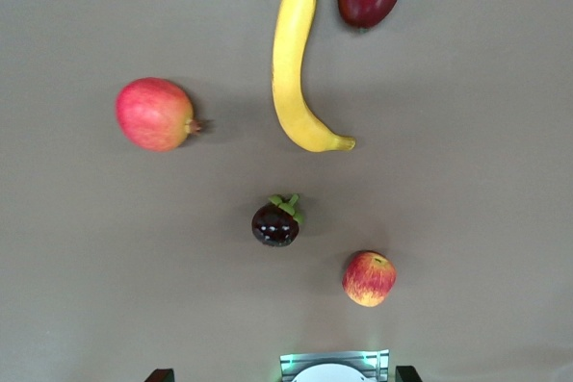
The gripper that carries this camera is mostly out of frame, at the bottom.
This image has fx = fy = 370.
Prompt: In a straight line, how far is the apple located at (369, 278) from the fingertips?
A) 35.1 cm
B) 14.0 cm
C) 22.2 cm
Response: A

Prompt: Determine whether the dark purple fruit located at (276, 220) is positioned to the right of the gripper in the frame.
A) Yes
B) No
Response: B

Prompt: How deep is the dark purple fruit located at (276, 220) relative to the fingertips, in the gripper's pointing direction?
A) 7.4 cm
B) 30.9 cm
C) 15.1 cm
D) 62.9 cm
Response: B

Prompt: Determine the axial distance between the fingertips and the banana.
A) 27.1 cm
B) 10.2 cm
C) 44.3 cm
D) 16.6 cm
Response: A

Prompt: Which horizontal and vertical shift centers the end effector on the banana?
A) right: 0.0 cm and down: 16.0 cm
B) right: 0.0 cm and up: 16.0 cm
Response: B

